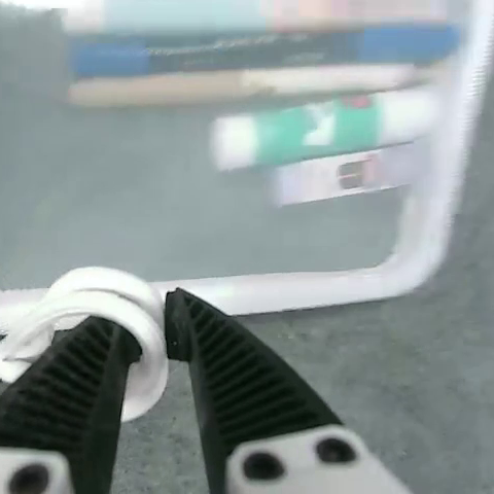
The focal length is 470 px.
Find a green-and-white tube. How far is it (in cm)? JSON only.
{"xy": [342, 126], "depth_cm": 18.6}
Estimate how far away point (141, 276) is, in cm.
19.0
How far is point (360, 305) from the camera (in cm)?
20.5
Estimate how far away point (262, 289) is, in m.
0.198
